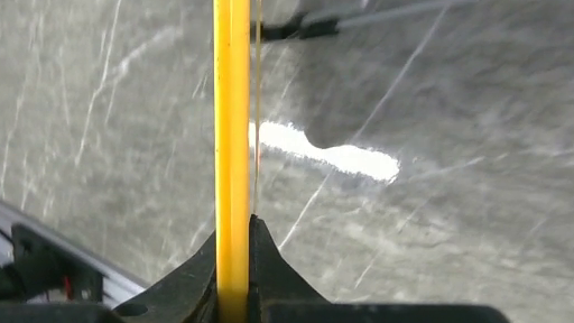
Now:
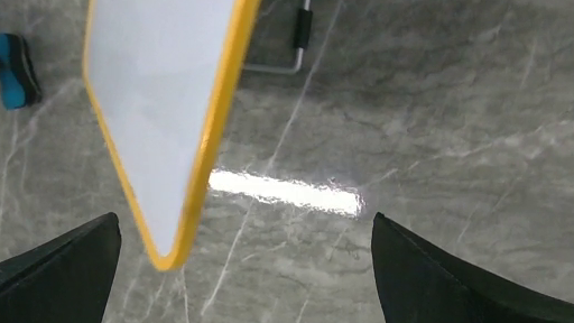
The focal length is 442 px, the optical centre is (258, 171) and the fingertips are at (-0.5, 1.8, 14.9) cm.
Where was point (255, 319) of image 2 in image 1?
[317, 273]
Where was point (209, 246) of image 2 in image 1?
[283, 202]
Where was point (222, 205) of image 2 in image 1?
[302, 167]
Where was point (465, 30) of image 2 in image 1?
out of view
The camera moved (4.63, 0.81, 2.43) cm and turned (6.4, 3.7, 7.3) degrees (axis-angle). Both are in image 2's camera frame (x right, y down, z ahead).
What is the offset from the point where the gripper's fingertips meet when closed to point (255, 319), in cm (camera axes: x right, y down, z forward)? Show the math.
Same point in image 1: (317, 273)
Lens distortion: small
With the camera's turn undone = (317, 273) rotated by (-6.4, -3.7, -7.3) degrees = (306, 319)
Disparity in x = 306 - 255 = 51 px
Pixels from centre = 306 - 258 = 48 px
Depth = (focal length * move right - pixels from centre * move ahead) / disparity = (442 * 4.63 - 48 * 2.43) / 51 = (2046.46 - 116.64) / 51 = 1929.82 / 51 = 37.8 cm
Right of the camera = (x - centre x) * depth / focal length = (255 - 258) * 37.8 / 442 = -0.3 cm
Down from the camera = (y - centre y) * depth / focal length = (319 - 171) * 37.8 / 442 = 12.7 cm
Offset = (right, down, depth) - fingertips = (-0.3, 12.7, 37.8) - (-0.5, 1.8, 14.9) = (0.2, 10.9, 22.9) cm
Between the fingers? no
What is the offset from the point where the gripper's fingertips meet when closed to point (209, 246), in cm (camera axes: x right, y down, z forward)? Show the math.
Same point in image 1: (283, 202)
Lens distortion: small
With the camera's turn undone = (283, 202) rotated by (-6.4, -3.7, -7.3) degrees = (262, 250)
Disparity in x = 262 - 209 = 53 px
Pixels from centre = 262 - 258 = 4 px
Depth = (focal length * move right - pixels from centre * move ahead) / disparity = (442 * 4.63 - 4 * 2.43) / 53 = (2046.46 - 9.72) / 53 = 2036.74 / 53 = 38.4 cm
Right of the camera = (x - centre x) * depth / focal length = (209 - 258) * 38.4 / 442 = -4.3 cm
Down from the camera = (y - centre y) * depth / focal length = (246 - 171) * 38.4 / 442 = 6.5 cm
Offset = (right, down, depth) - fingertips = (-4.3, 6.5, 38.4) - (-0.5, 1.8, 14.9) = (-3.8, 4.7, 23.5) cm
Between the fingers? no
